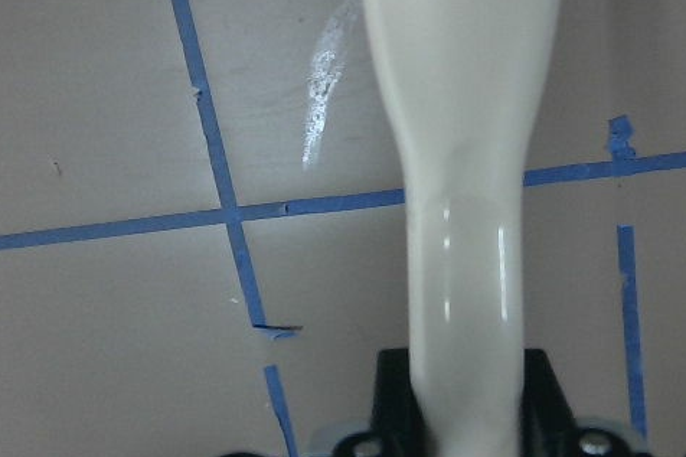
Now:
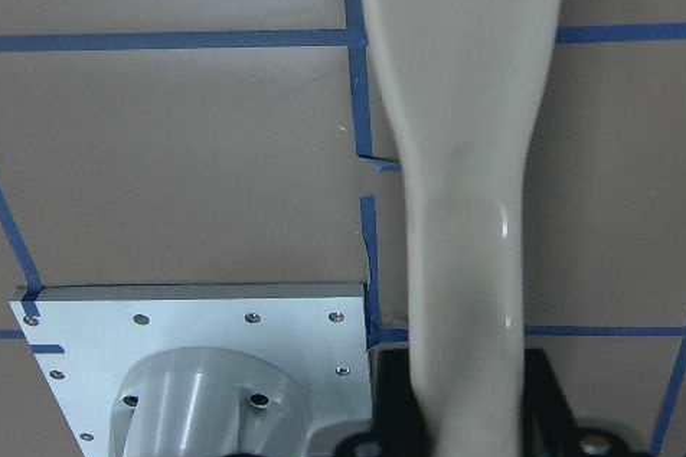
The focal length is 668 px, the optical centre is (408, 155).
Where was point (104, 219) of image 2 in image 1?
[33, 408]
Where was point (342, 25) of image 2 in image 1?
[217, 205]
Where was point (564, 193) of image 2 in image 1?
hidden
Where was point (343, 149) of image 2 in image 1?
[239, 321]
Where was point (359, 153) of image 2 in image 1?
[254, 324]
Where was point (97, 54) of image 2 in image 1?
[16, 251]
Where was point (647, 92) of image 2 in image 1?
hidden
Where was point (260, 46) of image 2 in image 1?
[150, 231]
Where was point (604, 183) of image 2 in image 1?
hidden
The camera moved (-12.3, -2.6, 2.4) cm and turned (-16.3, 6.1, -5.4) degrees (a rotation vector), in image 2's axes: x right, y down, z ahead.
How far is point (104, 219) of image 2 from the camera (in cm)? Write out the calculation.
In image 1: (33, 408)
Lens distortion: small
Corrected for the turn = (33, 408) rotated by (16.3, -6.1, 5.4) degrees = (-55, 178)
Disparity in x = -55 - 104 = -159 px
Pixels from centre = -55 - 408 = -463 px
Depth = (focal length * move right - pixels from centre * move ahead) / disparity = (668 * (-12.3) - (-463) * 2.4) / (-159) = (-8216.4 - (-1111.2)) / (-159) = -7105.2 / (-159) = 44.7 cm
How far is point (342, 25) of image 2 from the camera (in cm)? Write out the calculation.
In image 1: (217, 205)
Lens distortion: small
Corrected for the turn = (217, 205) rotated by (16.3, -6.1, 5.4) degrees = (136, -12)
Disparity in x = 136 - 342 = -206 px
Pixels from centre = 136 - 408 = -272 px
Depth = (focal length * move right - pixels from centre * move ahead) / disparity = (668 * (-12.3) - (-272) * 2.4) / (-206) = (-8216.4 - (-652.8)) / (-206) = -7563.6 / (-206) = 36.7 cm
